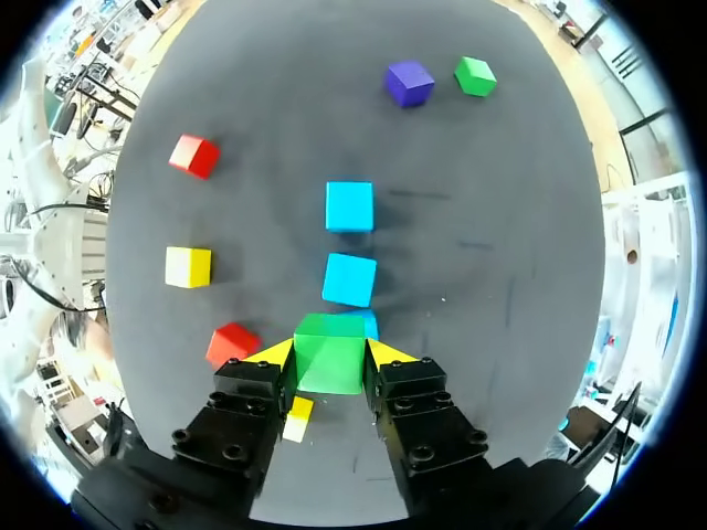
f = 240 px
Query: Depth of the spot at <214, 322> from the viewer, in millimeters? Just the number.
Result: 180
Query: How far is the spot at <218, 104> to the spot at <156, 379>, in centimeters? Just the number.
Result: 32.0
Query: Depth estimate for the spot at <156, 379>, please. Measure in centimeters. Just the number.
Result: 18.7
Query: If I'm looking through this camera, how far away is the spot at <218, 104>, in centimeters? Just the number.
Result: 18.0
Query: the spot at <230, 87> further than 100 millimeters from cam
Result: yes
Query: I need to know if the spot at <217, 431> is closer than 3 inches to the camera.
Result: yes
